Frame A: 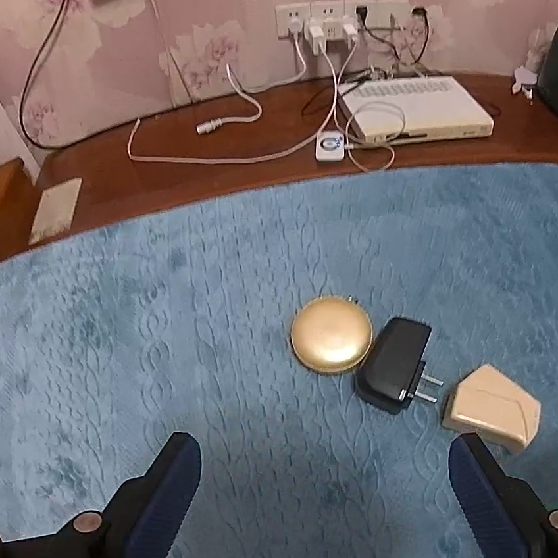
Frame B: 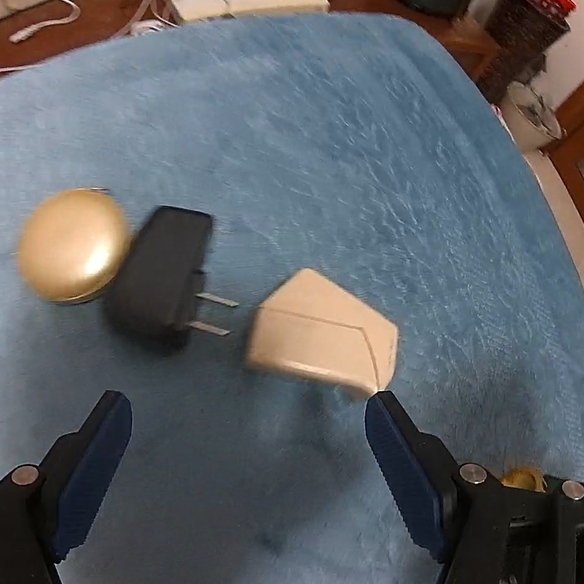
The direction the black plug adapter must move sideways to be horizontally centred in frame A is left.
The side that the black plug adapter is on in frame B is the left.
